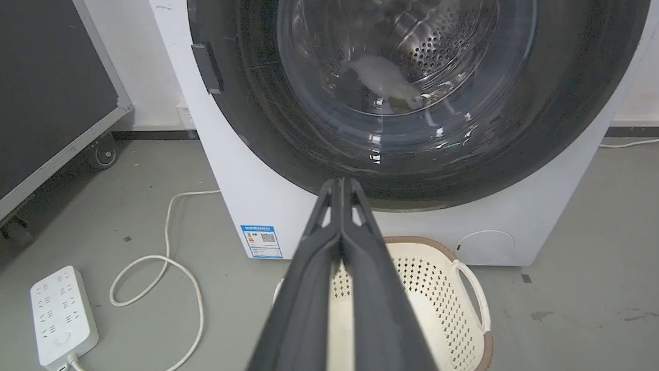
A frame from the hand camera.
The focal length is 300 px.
(1) Quick sanity check: the surface at <336, 95> more than 7 inches out from the camera?
Solution: Yes
(2) Quick sanity check: the surface at <319, 49> more than 30 inches out from the camera?
Solution: No
(3) Quick sanity check: the surface at <444, 160> more than 30 inches out from the camera?
Solution: No
(4) Quick sanity check: the surface at <59, 220> more than 90 inches out from the camera?
Solution: No
(5) Quick sanity check: the surface at <545, 86> more than 30 inches out from the camera?
Solution: No
(6) Quick sanity check: the surface at <528, 151> more than 20 inches out from the camera?
Solution: No
(7) How much is the distance from the surface at <59, 220> to the surface at <543, 213>, in inches? Leave out the unit.
Solution: 49.2
(8) What is the distance between the camera and the surface at <543, 213>, in inches? Leave out the unit.
Solution: 19.1
